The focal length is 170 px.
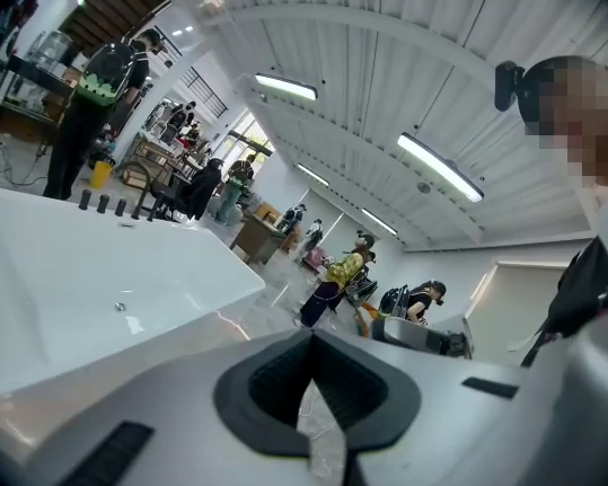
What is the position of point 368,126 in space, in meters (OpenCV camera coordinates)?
(0.859, -1.587, 1.976)

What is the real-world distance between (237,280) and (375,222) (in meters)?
3.92

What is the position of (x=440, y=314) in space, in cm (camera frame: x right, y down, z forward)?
(220.7, 115.5, 218.7)

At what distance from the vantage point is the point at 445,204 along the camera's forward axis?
2.05 m

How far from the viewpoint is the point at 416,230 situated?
3684mm

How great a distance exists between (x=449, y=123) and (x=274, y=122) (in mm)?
3669

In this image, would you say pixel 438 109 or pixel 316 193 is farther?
pixel 316 193

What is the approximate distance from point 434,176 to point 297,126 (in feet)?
9.24

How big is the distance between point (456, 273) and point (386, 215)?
205.0 cm

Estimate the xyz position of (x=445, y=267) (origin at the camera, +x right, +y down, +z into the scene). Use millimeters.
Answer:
(2742, 479, 2724)

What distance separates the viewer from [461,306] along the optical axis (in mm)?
1885

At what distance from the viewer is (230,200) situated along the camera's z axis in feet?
10.43

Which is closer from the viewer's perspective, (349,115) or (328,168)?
(349,115)

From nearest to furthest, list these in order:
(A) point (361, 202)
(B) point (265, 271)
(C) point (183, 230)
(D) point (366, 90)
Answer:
1. (C) point (183, 230)
2. (D) point (366, 90)
3. (B) point (265, 271)
4. (A) point (361, 202)

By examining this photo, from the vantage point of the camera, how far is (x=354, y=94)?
1.59 meters

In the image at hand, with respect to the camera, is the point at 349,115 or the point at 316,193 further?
the point at 316,193

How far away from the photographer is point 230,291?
116.3 centimetres

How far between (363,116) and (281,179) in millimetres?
3179

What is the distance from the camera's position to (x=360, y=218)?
4.34 meters

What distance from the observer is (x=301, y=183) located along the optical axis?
4.58 metres

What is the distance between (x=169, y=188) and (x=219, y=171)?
2.025 ft

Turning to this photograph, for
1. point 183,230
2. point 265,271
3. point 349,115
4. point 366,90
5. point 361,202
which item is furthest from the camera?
point 361,202

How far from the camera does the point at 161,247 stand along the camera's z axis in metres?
0.83
